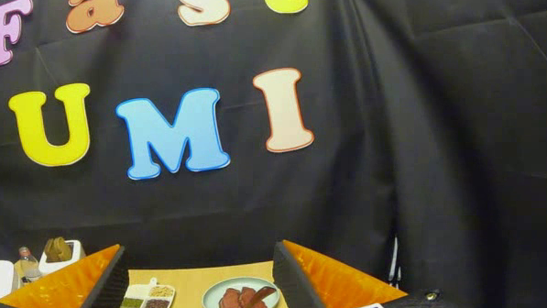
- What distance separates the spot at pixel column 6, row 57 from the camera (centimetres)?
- around 67.7 cm
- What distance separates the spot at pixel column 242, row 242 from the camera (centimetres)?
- around 98.5 cm
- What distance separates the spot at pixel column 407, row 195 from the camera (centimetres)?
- around 83.6 cm
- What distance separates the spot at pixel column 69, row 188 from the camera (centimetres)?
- around 81.8 cm
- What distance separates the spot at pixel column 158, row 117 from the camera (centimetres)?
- around 88.4 cm
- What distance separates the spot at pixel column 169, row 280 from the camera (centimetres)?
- around 78.0 cm
